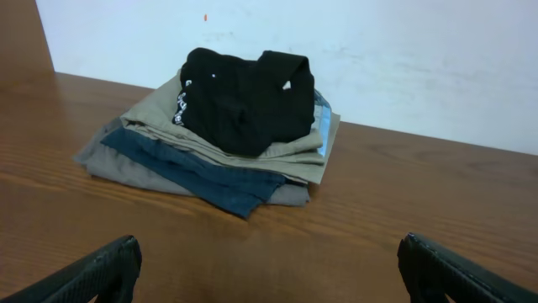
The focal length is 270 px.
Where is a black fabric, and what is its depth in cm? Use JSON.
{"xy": [245, 114], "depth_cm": 34.3}
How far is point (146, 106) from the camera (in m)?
0.374
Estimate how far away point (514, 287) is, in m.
0.064
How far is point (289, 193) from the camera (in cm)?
34.7
